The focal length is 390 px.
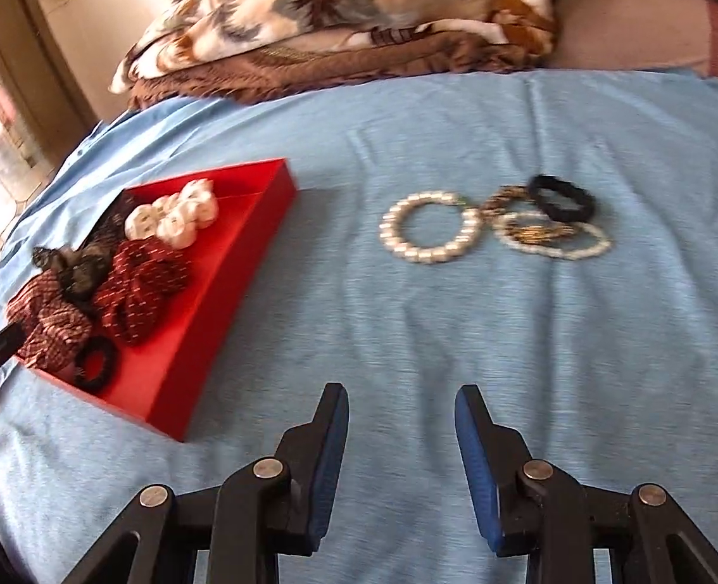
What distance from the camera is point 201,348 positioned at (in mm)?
229

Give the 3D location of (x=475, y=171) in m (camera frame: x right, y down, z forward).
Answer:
(0.092, -0.098, 0.293)

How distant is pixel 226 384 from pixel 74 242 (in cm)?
39.8

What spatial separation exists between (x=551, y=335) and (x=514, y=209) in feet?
0.343

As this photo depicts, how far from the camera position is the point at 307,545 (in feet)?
0.202

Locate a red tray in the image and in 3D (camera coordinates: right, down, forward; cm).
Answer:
(228, 286), at (-8.9, -0.4, 25.5)

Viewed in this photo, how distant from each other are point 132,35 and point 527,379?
1.301m

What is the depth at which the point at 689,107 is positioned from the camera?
280mm

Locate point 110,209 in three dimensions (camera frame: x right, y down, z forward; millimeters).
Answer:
(-273, -88, 355)

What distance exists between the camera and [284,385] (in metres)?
0.218

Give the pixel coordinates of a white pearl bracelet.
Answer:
(430, 228)

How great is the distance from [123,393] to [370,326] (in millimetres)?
191

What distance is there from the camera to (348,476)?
0.173 metres

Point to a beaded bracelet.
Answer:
(552, 235)

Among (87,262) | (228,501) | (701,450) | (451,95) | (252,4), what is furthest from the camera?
(252,4)

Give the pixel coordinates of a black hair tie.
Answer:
(562,197)

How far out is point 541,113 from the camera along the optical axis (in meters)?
0.326

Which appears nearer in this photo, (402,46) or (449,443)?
(449,443)

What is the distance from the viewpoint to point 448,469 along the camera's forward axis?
0.163 m

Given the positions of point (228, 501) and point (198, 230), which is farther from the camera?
point (198, 230)

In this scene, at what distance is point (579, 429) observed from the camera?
0.154m
